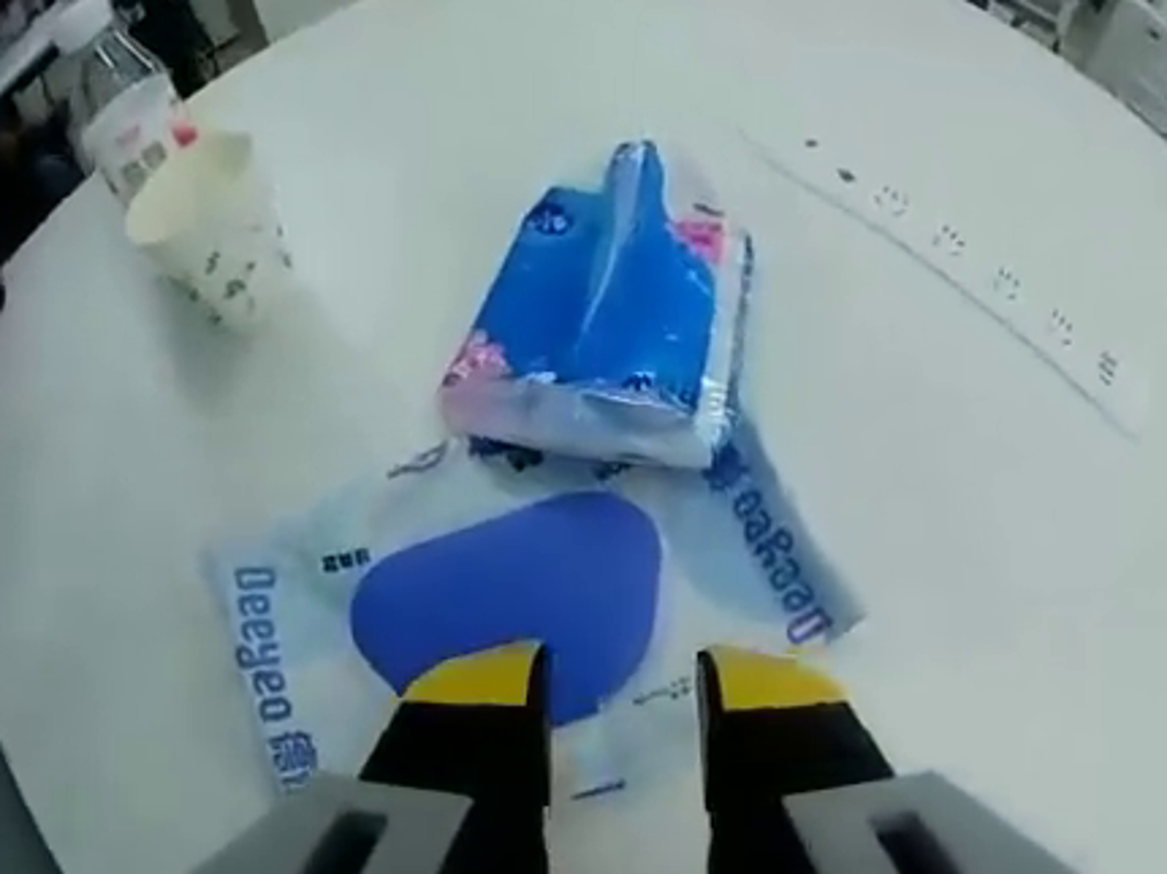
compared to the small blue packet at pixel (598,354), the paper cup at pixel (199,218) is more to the left in this shot.
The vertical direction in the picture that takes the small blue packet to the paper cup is up.
